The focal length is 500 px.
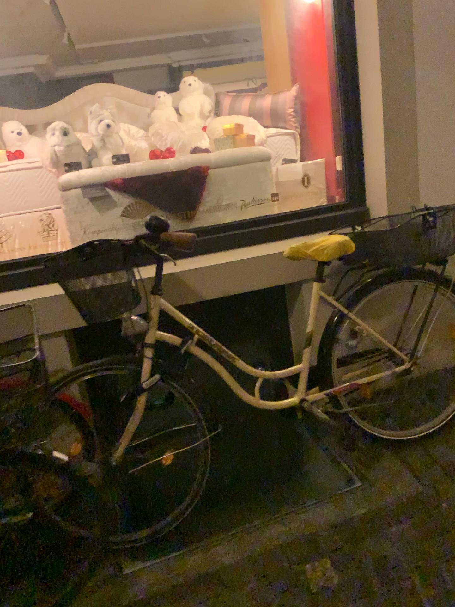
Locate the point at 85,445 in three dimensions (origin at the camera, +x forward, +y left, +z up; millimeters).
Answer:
(2068, 580, -611)

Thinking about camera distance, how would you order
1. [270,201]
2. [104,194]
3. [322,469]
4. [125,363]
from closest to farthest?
[125,363], [322,469], [104,194], [270,201]

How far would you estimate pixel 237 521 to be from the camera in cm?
185

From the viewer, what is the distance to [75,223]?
7.10 ft

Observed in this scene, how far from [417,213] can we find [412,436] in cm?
91

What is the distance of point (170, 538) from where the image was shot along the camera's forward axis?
1840 millimetres

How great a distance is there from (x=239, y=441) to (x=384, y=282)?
0.95m

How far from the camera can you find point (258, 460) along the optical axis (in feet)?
7.04

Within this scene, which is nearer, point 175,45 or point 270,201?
point 175,45

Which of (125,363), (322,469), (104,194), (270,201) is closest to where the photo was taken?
(125,363)

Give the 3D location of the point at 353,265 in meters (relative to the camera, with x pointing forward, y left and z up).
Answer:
(2.02, -0.51, 0.13)

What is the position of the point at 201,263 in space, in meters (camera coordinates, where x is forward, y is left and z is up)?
(2.07, 0.10, 0.14)

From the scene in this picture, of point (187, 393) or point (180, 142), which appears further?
point (180, 142)

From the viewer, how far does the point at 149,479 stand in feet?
6.12

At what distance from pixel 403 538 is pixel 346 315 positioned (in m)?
0.78

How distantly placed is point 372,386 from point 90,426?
1.14 metres

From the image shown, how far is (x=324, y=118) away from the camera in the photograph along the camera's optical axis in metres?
2.44

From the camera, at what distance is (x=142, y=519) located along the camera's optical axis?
202 cm

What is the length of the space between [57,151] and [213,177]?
691mm

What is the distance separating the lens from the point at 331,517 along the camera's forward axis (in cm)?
179

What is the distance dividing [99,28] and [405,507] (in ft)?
7.07

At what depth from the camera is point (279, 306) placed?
7.77ft
